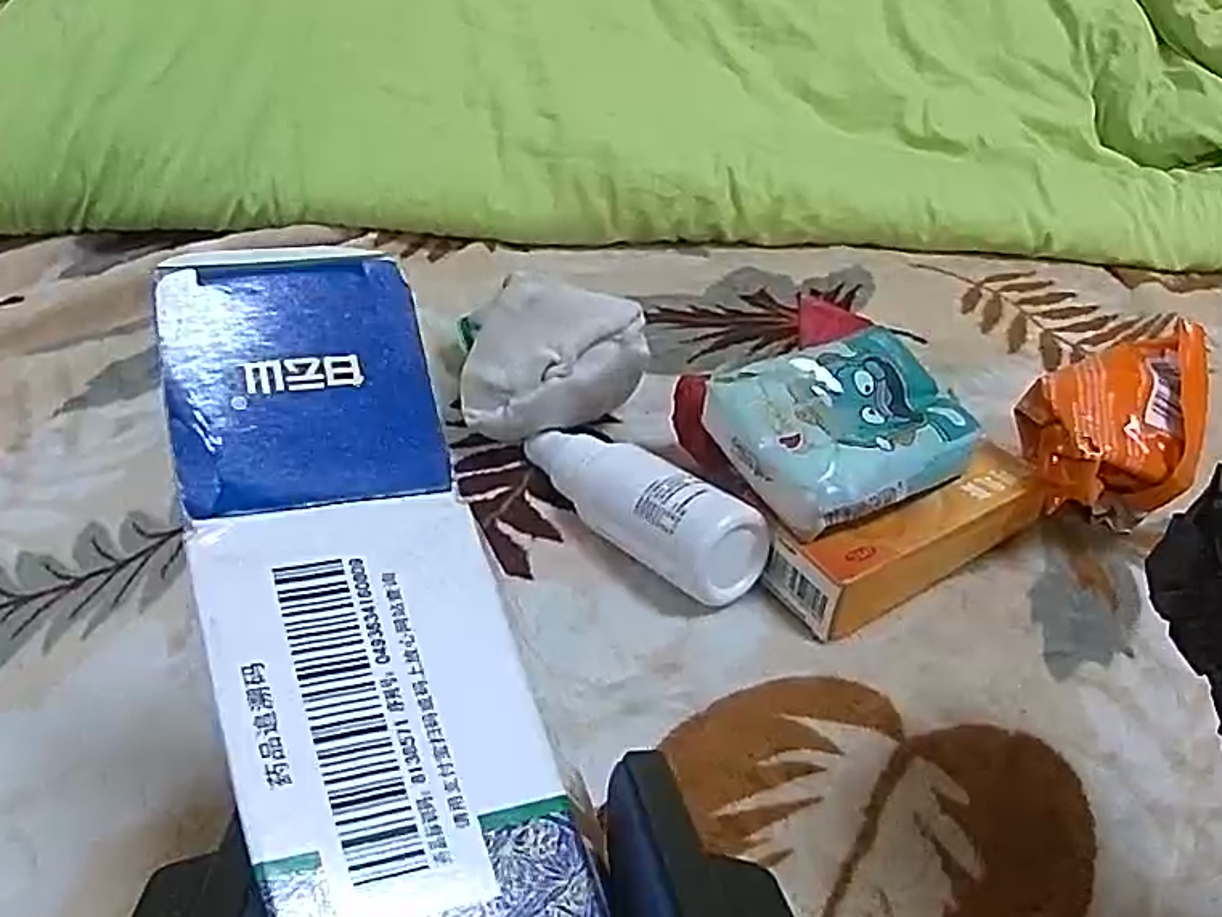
Q: How long would a straight line from the orange box at x=912, y=553 to the green duvet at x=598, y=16 be? Give it in cm. Format: JSON
A: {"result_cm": 42.0}
Q: Jaw opening for the white bottle? Give it in cm. Format: JSON
A: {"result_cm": 2.8}
Q: How much is the distance from the orange wrapper at x=1120, y=418 to the grey wad at x=548, y=368? Give it in cm. Format: JSON
A: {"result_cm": 18.3}
Q: how far away is the teal packet from the camera in this shot
Give it in cm. Format: JSON
A: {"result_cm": 26.1}
Q: From the camera's point of view, which is nearer: the green duvet or the orange box? Format: JSON
A: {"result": "orange box"}
